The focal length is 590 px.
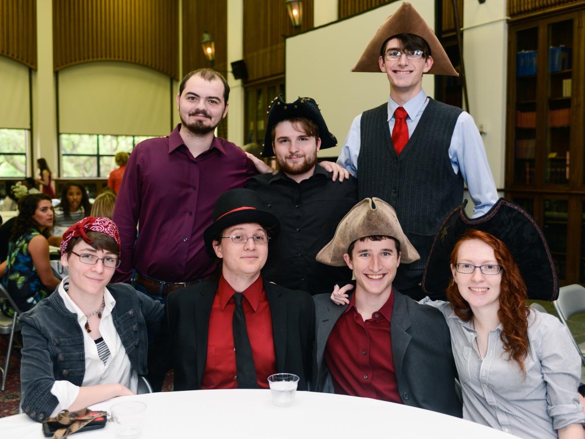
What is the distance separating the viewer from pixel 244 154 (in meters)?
2.70

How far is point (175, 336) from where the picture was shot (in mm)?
2102

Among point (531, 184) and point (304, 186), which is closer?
point (304, 186)

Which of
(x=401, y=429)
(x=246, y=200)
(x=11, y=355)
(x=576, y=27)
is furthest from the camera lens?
(x=576, y=27)

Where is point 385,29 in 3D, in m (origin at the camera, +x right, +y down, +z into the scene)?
(0.39, -0.80, 2.46)

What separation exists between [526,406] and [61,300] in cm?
150

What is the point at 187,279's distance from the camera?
254 centimetres

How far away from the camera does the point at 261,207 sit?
216 cm

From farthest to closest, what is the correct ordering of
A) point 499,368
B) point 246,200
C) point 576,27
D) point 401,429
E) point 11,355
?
point 576,27 → point 11,355 → point 246,200 → point 499,368 → point 401,429

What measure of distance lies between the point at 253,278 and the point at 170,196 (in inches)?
24.7

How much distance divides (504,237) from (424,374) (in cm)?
52

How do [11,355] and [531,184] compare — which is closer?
[11,355]

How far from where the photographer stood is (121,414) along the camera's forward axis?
1366mm

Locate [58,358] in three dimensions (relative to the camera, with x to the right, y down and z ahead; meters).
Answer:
(-0.75, 0.44, 1.87)

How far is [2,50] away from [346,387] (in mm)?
12207

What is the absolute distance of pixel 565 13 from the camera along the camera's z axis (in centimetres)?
599

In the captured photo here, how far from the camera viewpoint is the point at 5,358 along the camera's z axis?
4663mm

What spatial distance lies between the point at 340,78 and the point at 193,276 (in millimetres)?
6359

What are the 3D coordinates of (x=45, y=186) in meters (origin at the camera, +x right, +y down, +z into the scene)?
(-4.24, -0.57, 10.07)

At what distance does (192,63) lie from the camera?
1320 centimetres

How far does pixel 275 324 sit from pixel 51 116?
11.8 meters

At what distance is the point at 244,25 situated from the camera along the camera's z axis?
11193 millimetres
